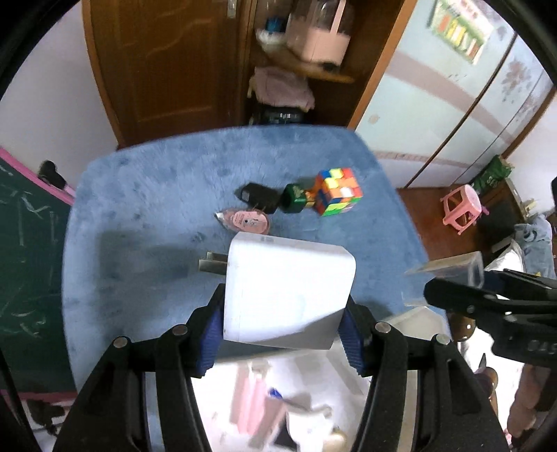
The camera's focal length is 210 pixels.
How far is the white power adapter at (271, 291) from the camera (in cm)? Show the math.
Physical size ≈ 6.2 cm
Opposite edges: (225, 285), (347, 301)
Apparent size = √((347 − 225)² + (301 − 285)²) = 123 px
Depth = focal length × physical size / apparent size = 210 × 6.2 / 123 = 10.6 cm
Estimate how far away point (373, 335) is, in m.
0.072
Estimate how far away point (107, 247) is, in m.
0.254
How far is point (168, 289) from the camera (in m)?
0.250
